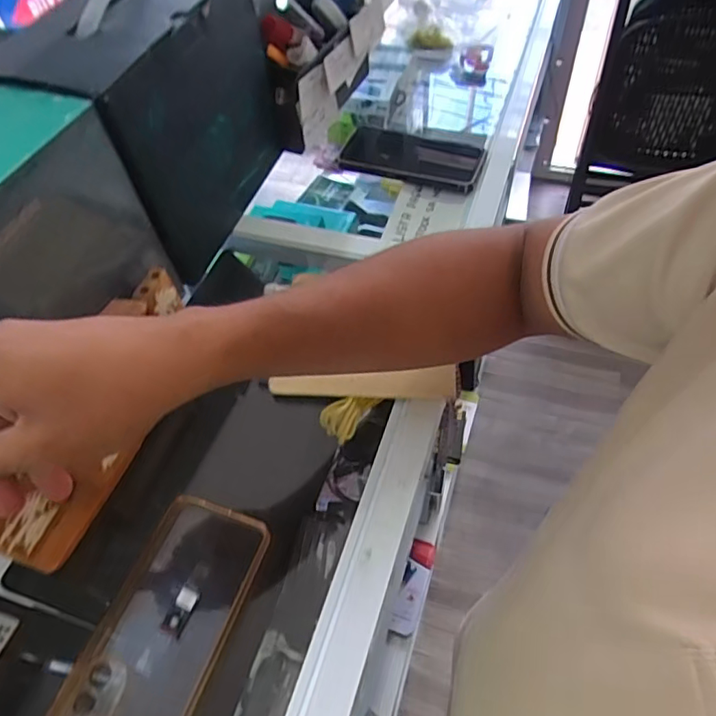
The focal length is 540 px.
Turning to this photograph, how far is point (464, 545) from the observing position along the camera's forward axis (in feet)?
4.548

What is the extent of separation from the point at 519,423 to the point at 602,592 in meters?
1.427

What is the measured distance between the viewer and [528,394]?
5.406 feet

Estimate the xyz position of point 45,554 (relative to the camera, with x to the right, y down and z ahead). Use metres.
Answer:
(-0.219, 0.138, 0.381)

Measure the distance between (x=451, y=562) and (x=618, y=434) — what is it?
1189 mm

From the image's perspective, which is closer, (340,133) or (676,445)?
(676,445)

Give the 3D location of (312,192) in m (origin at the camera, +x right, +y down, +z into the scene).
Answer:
(-0.081, -0.299, 0.969)

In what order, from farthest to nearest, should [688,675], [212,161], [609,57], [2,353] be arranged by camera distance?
[609,57] > [212,161] > [2,353] > [688,675]

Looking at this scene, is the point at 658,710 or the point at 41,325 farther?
the point at 41,325

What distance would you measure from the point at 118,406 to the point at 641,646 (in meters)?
0.245

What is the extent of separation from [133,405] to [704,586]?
0.247m

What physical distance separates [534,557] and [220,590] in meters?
0.302

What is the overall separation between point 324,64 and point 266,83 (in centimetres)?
9.0

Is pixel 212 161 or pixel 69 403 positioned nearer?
pixel 69 403

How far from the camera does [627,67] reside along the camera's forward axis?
1.472 meters

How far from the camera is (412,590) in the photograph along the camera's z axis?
41.28 inches

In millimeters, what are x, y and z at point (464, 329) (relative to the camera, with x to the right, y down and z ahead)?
(75, -20, 374)

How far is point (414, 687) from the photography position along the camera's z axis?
121.5 cm

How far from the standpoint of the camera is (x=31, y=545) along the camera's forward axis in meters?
0.377

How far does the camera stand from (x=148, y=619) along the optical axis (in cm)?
49.5

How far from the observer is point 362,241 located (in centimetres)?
56.3

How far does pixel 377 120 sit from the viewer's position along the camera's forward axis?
1.028m

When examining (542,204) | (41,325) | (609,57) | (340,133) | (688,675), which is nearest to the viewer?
(688,675)
